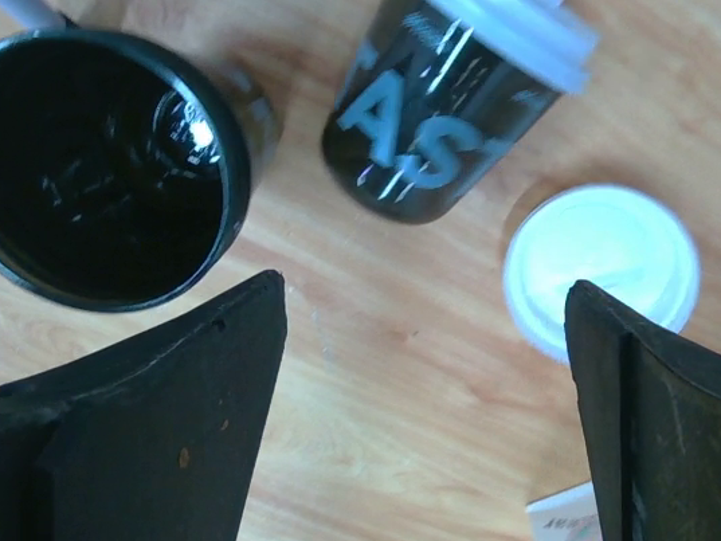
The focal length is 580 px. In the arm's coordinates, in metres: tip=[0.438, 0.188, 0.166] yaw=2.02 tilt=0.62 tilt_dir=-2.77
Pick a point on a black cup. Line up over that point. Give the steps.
Black cup: pixel (102, 149)
Spot straight below the gripper: (423, 177)
Offset right in the image ≈ -0.127 m
Offset up in the image ≈ 0.025 m
Image right, in the arm's axes = (cos(yaw), sin(yaw)) = (cos(2.02), sin(2.02)) = (-0.434, 0.901)
Image up, in the arm's axes = (-sin(yaw), cos(yaw)) = (-0.901, -0.434)
Move = offset right × image right + offset up × image up = -0.127 × (-0.434, 0.901) + 0.025 × (-0.901, -0.434) = (0.033, -0.125) m
New position = tip + move = (0.438, 0.188) + (0.033, -0.125) = (0.471, 0.063) m
Length of the move = √(0.033² + (-0.125)²) = 0.129 m
Lined up before the move (within 0.02 m)? 0.129 ≥ 0.02, so no
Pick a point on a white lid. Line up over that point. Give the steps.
White lid: pixel (600, 234)
Spot straight below the gripper: (423, 177)
Offset right in the image ≈ 0.089 m
Offset up in the image ≈ -0.030 m
Image right, in the arm's axes = (cos(yaw), sin(yaw)) = (cos(2.02), sin(2.02)) = (-0.434, 0.901)
Image up, in the arm's axes = (-sin(yaw), cos(yaw)) = (-0.901, -0.434)
Move = offset right × image right + offset up × image up = 0.089 × (-0.434, 0.901) + (-0.030) × (-0.901, -0.434) = (-0.012, 0.093) m
New position = tip + move = (0.438, 0.188) + (-0.012, 0.093) = (0.426, 0.281) m
Length of the move = √((-0.012)² + 0.093²) = 0.094 m
Lined up before the move (within 0.02 m)? 0.094 ≥ 0.02, so no
